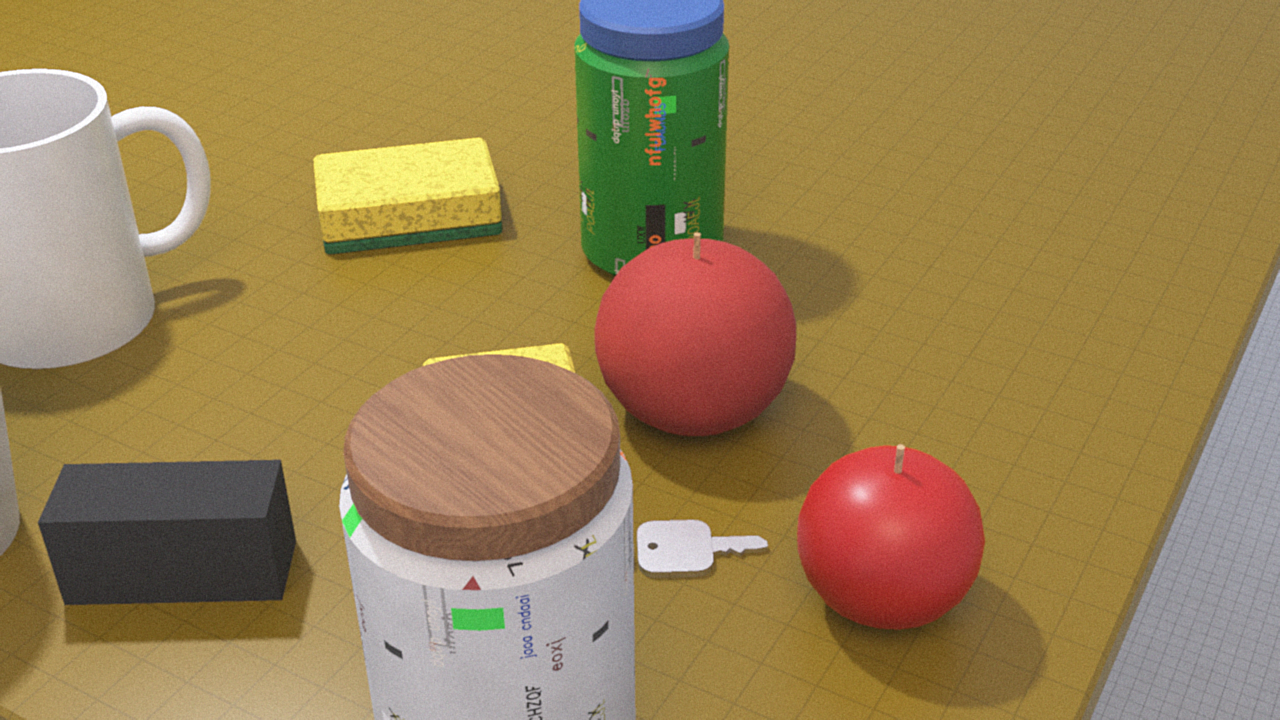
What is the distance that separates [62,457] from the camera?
1.922ft

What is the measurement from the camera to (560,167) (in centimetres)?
77.7

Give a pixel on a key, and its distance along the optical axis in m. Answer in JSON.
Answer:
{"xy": [686, 548], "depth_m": 0.537}

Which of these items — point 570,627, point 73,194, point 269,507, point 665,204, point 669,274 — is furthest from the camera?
point 665,204

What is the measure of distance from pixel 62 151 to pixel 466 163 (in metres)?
0.199

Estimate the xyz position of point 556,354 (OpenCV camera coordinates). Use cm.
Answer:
(-3.3, -0.2, 58.6)

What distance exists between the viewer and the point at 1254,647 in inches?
53.42

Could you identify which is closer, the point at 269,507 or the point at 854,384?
the point at 269,507

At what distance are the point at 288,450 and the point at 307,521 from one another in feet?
0.146

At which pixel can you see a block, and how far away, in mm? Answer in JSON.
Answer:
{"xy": [169, 532], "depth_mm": 501}

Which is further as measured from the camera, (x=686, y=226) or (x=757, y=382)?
(x=686, y=226)

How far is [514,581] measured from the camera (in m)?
0.372

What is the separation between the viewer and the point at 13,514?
21.45 inches

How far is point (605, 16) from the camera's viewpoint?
62.1cm

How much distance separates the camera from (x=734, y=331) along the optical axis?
0.549m

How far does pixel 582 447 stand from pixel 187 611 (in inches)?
8.05

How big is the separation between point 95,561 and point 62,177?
17.1 cm

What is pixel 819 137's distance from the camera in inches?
31.61

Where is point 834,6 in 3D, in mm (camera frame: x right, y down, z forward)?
(124, -225, 949)
